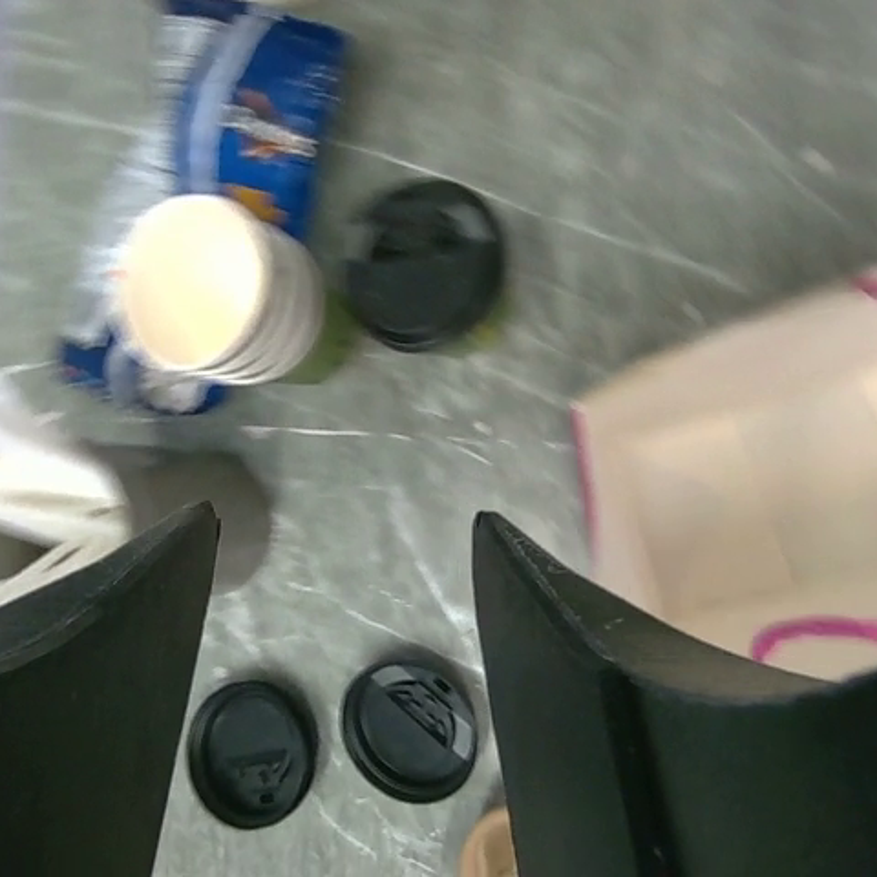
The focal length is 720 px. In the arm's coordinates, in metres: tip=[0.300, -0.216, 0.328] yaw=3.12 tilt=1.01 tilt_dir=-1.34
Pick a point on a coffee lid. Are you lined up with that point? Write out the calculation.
Coffee lid: at (422, 269)
Where the gripper would land, going straight down: (546, 511)
Error right in the picture ≈ -0.045 m
Error up in the picture ≈ 0.121 m
Picture right, in the arm's axes = (cos(yaw), sin(yaw)) = (cos(3.12), sin(3.12)) = (-1.000, 0.022)
Picture up, in the arm's axes = (-sin(yaw), cos(yaw)) = (-0.022, -1.000)
Move = error right × picture right + error up × picture up = -0.045 × (-1.000, 0.022) + 0.121 × (-0.022, -1.000) = (0.042, -0.122) m
New position = tip + move = (0.300, -0.216) + (0.042, -0.122) = (0.342, -0.338) m
Length of the move = √(0.042² + (-0.122)²) = 0.129 m
Lined up (within 0.02 m)? 0.129 ≥ 0.02, so no
